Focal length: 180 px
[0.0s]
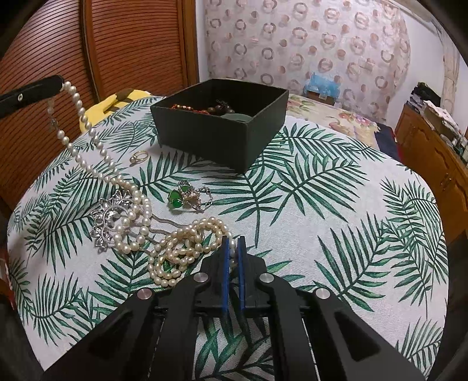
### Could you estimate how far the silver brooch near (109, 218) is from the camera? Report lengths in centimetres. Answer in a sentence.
It's about 14.6 cm away.

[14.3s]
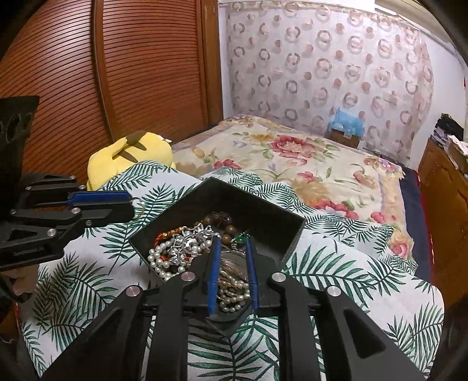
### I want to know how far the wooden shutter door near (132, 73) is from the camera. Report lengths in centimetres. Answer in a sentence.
The depth is 62.8 cm.

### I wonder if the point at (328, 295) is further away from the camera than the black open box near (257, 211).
No.

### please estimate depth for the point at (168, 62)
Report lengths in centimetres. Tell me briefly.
Depth: 77.1 cm.

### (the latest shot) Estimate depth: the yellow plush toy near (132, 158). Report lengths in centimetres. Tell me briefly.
Depth: 58.6 cm.

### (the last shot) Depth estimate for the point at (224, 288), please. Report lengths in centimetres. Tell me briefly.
15.8 cm, roughly.

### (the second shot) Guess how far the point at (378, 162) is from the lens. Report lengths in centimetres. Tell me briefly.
About 87.0 cm.

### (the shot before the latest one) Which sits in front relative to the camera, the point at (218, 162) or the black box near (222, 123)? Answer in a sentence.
That would be the black box near (222, 123).

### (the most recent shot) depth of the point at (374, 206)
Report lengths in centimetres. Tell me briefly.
Close to 61.0 cm.

